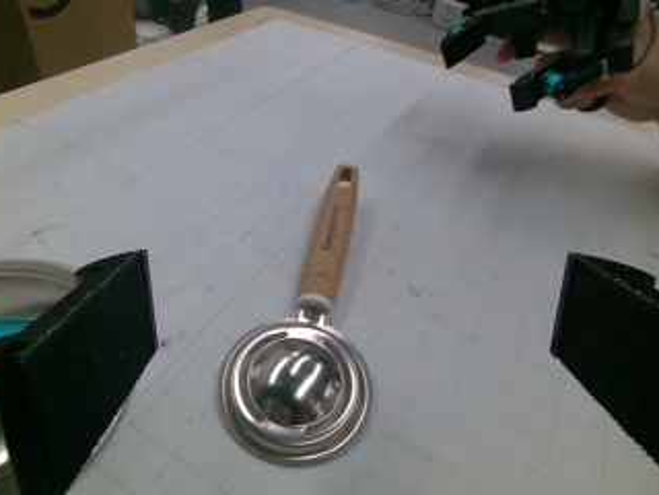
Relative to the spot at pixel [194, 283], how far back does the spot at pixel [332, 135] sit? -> 147 mm.
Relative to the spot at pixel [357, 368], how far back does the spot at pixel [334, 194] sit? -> 66 mm.
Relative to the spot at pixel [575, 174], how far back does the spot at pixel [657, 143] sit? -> 78 mm.
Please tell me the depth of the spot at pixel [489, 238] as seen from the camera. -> That's 326 mm.
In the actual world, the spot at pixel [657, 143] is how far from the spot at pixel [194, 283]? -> Around 508 mm.
